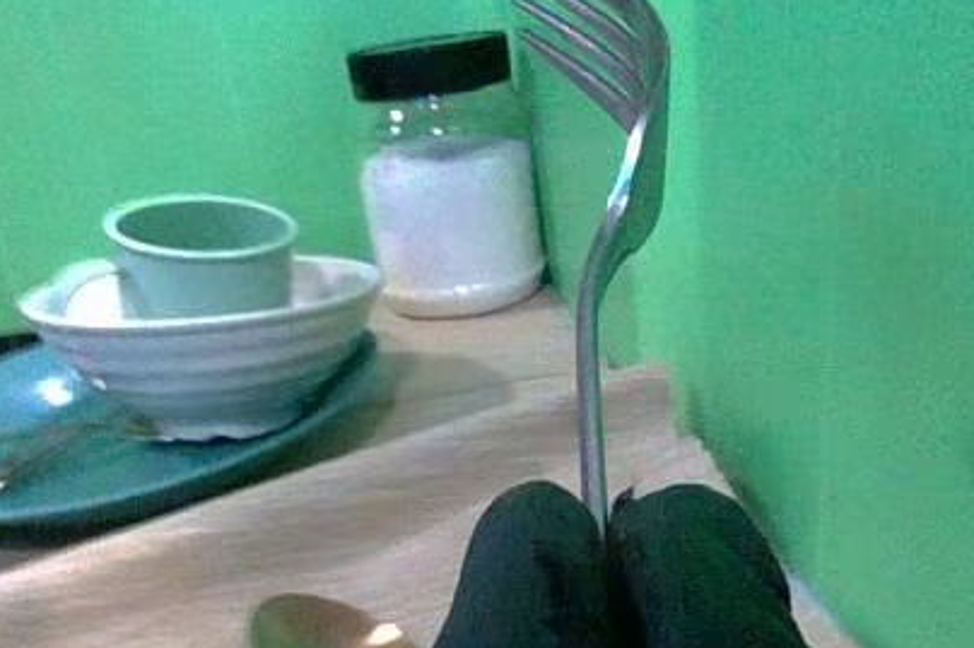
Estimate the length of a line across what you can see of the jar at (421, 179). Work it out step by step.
Actual size ≈ 9.8 cm
Edges: (360, 186), (530, 167)
Apparent size = sqrt((530 - 360)^2 + (186 - 167)^2) = 171 px
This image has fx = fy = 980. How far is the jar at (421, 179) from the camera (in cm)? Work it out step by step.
Depth = focal length * actual size / apparent size = 980 * 9.8 / 171 = 56.2 cm
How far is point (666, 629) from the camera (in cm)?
7.2
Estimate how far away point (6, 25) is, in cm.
57.6
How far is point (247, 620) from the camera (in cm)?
30.2
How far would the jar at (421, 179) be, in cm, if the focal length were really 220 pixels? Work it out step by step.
Depth = focal length * actual size / apparent size = 220 * 9.8 / 171 = 12.6 cm
